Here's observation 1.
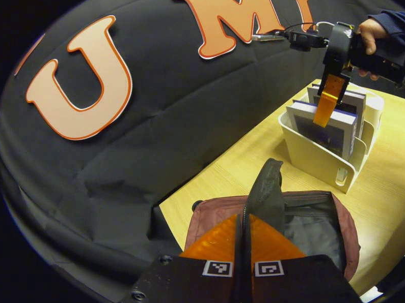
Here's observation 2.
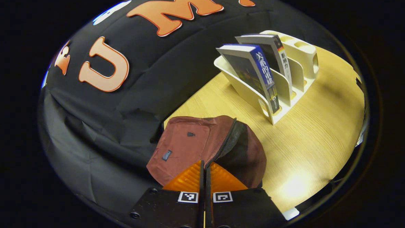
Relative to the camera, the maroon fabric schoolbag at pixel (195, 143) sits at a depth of 13 inches.
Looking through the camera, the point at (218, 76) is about 24 inches away.
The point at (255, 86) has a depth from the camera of 11 inches.
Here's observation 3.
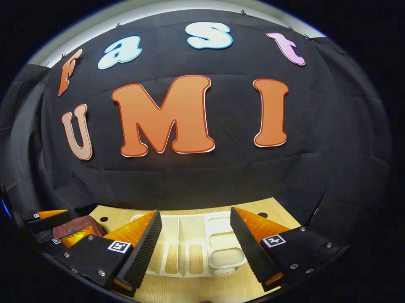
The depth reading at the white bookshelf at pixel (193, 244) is 16 inches.
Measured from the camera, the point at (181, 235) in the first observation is 19 inches away.
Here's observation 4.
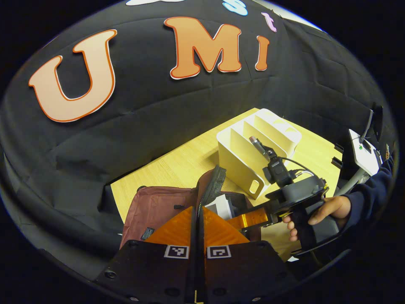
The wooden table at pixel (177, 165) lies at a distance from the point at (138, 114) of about 12 inches.
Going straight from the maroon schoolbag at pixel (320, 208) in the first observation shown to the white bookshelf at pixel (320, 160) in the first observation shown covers 5 inches.
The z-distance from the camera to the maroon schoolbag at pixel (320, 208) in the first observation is 11 inches.
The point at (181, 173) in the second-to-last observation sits 21 inches from the camera.
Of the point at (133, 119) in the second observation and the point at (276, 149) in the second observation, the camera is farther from the point at (133, 119) in the second observation.
